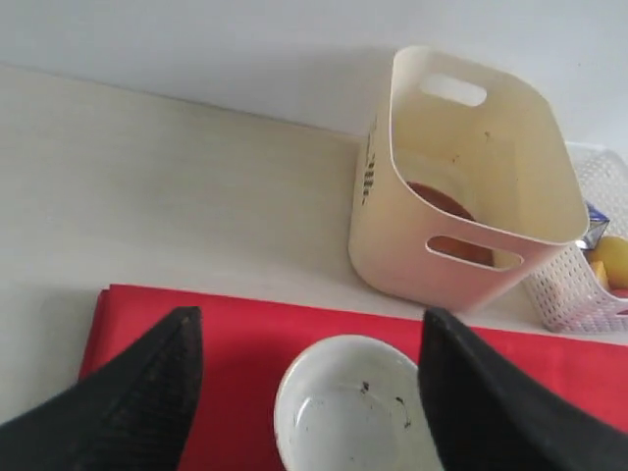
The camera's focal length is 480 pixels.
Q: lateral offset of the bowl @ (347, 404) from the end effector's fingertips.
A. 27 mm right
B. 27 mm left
A.
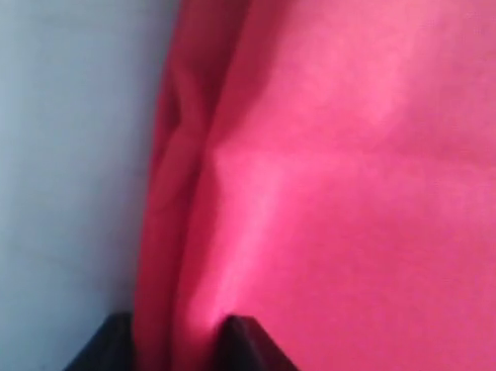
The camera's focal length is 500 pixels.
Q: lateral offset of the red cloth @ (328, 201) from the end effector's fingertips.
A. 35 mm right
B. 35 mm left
A.
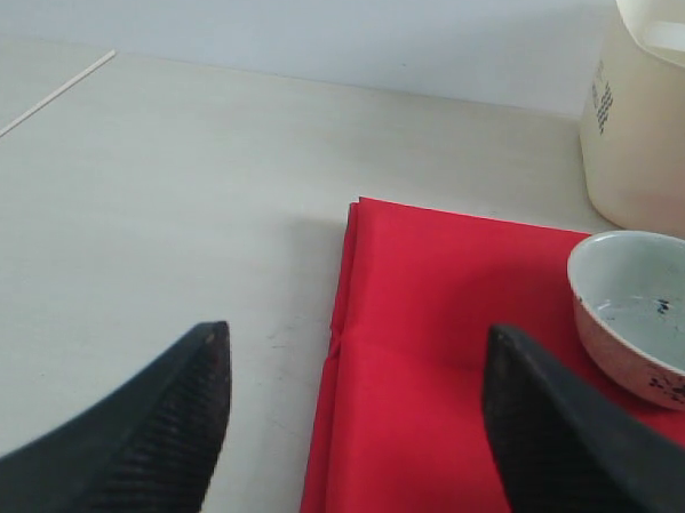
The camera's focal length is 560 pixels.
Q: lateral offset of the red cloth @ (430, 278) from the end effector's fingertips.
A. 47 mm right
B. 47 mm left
A.
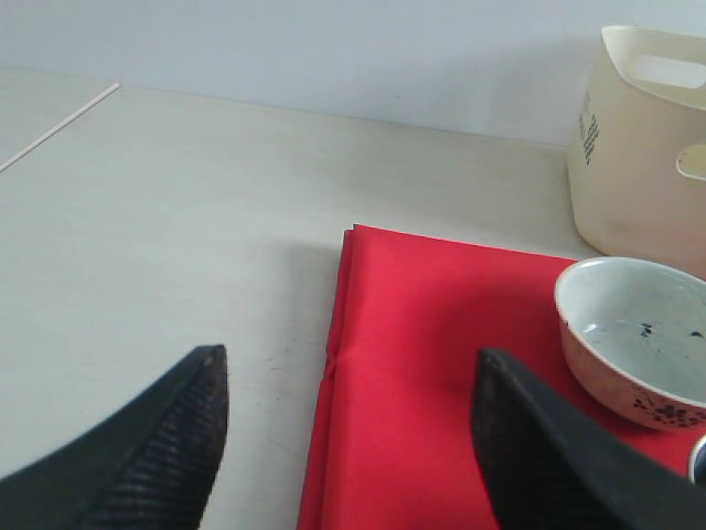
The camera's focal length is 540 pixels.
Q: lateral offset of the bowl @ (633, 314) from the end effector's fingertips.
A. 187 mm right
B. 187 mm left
A.
